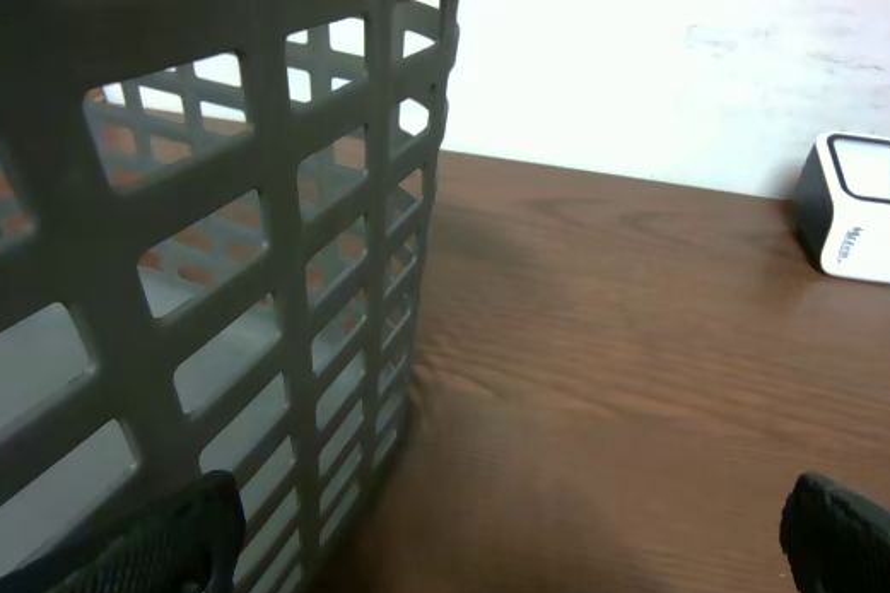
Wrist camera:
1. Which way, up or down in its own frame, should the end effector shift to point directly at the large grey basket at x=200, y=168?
Up
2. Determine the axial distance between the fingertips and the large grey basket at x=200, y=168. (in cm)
2.4 cm
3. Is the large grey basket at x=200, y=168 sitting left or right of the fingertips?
Left
